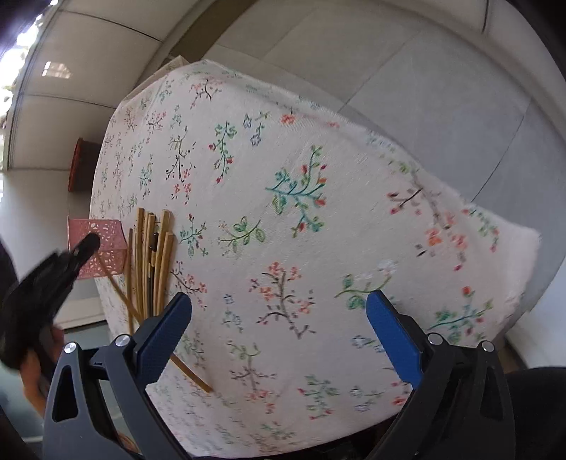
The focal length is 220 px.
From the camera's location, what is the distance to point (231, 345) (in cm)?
17.6

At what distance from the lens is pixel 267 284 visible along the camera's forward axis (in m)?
0.153

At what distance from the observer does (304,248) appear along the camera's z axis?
13.8 centimetres

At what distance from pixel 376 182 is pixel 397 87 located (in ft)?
1.201

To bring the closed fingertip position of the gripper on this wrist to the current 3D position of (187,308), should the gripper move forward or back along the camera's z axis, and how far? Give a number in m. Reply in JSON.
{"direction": "back", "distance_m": 0.026}

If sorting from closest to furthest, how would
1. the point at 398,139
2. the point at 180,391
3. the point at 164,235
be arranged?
the point at 164,235, the point at 180,391, the point at 398,139

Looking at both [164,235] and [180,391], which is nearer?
[164,235]

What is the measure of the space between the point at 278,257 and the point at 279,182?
0.166 feet

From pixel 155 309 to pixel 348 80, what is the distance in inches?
20.76

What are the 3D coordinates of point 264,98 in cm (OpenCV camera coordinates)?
(-1.2, -11.4, 15.8)

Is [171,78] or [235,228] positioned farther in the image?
[171,78]

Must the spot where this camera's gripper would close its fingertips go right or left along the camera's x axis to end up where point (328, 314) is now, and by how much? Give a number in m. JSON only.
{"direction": "right", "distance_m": 0.031}

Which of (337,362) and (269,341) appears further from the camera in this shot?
(269,341)

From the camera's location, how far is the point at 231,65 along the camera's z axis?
19.93 inches

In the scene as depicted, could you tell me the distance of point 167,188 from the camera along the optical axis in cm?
21.4

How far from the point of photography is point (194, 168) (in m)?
0.189

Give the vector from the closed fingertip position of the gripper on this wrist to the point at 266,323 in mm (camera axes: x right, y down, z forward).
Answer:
(-11, 32, 26)

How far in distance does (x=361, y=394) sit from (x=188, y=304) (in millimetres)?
135

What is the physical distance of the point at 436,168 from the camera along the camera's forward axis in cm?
29.5

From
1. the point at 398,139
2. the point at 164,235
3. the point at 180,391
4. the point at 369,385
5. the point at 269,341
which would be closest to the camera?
the point at 369,385

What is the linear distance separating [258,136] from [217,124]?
0.053m

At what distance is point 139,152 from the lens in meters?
0.257

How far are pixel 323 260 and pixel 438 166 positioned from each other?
32.6cm

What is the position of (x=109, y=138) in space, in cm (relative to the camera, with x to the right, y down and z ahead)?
(-36.1, -20.4, 32.5)

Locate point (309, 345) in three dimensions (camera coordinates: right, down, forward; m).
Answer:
(0.021, 0.079, 0.139)

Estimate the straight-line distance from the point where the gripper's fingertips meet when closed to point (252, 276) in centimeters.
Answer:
3.7

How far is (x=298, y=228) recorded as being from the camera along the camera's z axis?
13.9 centimetres
